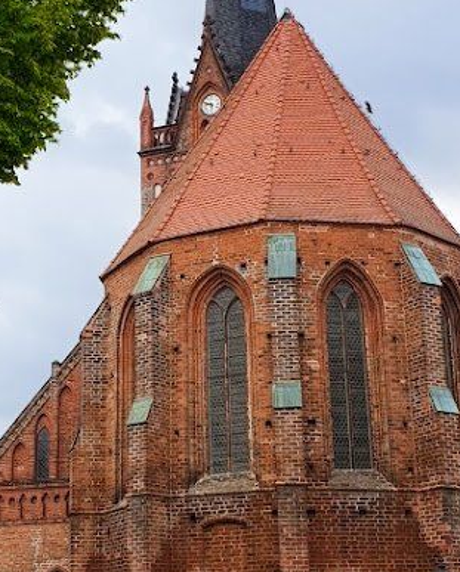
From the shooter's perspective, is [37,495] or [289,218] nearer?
[289,218]

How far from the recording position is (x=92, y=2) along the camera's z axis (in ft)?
44.0

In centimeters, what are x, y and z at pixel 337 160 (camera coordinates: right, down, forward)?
(218, -255, 2523)

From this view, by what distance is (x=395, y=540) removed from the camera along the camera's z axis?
2239 centimetres

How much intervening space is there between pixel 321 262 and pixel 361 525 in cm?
490

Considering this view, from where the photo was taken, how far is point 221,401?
2381 centimetres

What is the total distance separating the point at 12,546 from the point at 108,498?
6.27m

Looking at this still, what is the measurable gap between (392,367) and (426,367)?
0.67 metres

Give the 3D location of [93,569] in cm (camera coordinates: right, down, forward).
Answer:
(-269, 559, 2465)

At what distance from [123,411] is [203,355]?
2.66 metres

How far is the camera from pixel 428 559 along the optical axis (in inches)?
872

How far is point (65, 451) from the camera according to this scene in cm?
3151

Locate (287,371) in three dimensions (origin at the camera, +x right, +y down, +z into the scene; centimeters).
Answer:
(104, 155, 2278)

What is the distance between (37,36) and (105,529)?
1446 centimetres

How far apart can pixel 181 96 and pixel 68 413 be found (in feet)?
43.3

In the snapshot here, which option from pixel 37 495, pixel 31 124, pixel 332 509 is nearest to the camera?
pixel 31 124

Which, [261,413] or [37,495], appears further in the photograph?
[37,495]

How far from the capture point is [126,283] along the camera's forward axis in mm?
26434

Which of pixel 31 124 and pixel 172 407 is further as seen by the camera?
pixel 172 407

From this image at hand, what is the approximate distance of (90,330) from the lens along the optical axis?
26564 millimetres

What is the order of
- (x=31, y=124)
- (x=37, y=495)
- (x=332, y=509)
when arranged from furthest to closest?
(x=37, y=495), (x=332, y=509), (x=31, y=124)

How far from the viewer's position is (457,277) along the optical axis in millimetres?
25522

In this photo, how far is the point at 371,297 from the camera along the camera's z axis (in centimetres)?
2388
